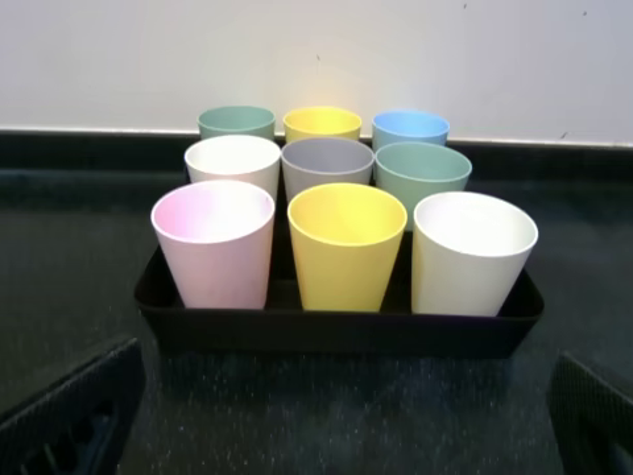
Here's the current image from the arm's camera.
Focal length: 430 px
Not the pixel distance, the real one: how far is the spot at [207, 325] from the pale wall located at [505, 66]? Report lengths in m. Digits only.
0.424

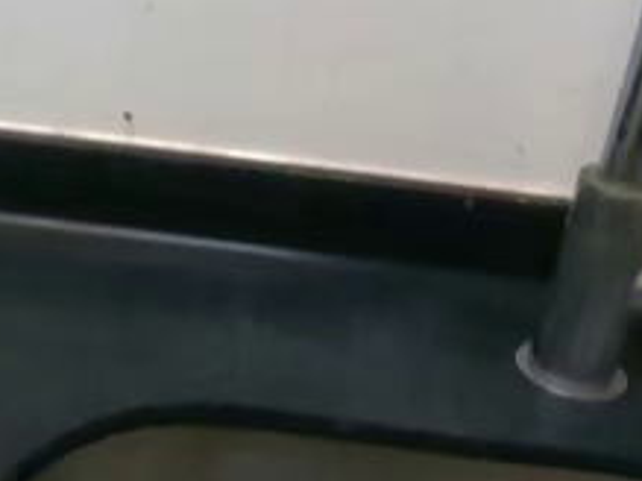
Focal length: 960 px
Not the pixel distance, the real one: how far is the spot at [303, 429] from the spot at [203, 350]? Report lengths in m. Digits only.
0.064

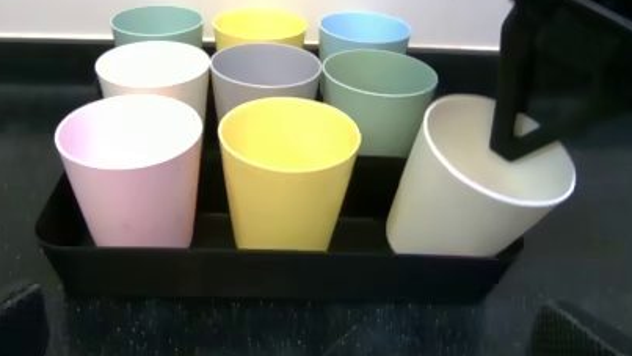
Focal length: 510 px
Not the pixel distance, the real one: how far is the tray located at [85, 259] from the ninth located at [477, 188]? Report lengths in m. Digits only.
0.197

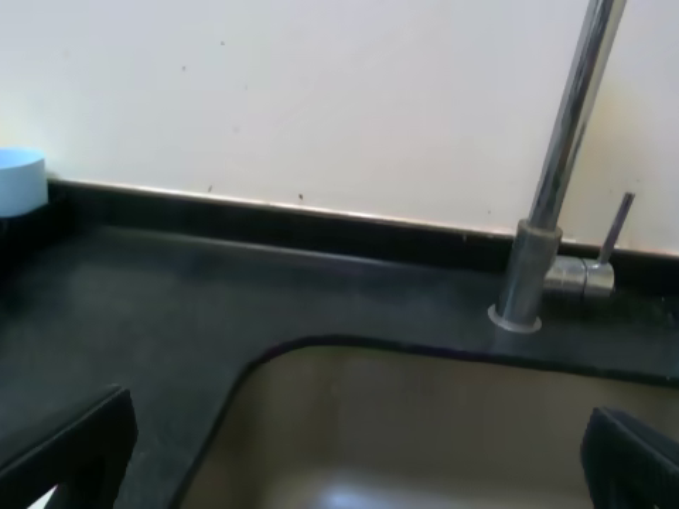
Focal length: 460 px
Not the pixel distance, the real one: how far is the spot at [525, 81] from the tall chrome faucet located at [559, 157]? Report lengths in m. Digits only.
0.129

